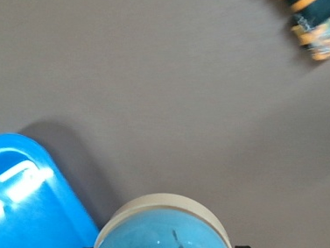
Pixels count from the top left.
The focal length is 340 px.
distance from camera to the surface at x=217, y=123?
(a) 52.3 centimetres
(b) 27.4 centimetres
b
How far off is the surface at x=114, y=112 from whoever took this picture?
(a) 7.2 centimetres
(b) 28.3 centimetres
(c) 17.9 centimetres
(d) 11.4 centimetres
b
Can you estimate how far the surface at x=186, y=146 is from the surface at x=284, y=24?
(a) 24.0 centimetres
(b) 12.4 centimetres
b
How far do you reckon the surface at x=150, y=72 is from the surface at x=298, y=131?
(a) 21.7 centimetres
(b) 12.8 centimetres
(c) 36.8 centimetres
b
